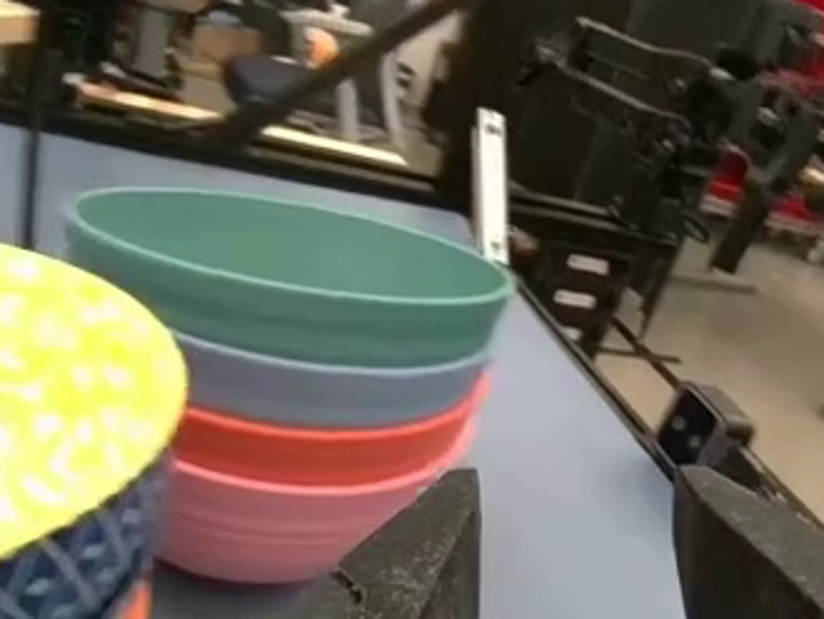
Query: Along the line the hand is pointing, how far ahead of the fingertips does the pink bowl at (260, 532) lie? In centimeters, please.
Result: Roughly 13.2 centimeters.
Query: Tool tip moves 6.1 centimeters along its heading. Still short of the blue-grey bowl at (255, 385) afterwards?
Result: Yes.
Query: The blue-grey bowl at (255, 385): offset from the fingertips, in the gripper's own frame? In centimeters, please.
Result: 8.4 centimeters to the left, 3.2 centimeters down, 12.5 centimeters forward.
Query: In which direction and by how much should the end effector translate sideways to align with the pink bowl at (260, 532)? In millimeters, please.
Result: 90 millimeters to the left.
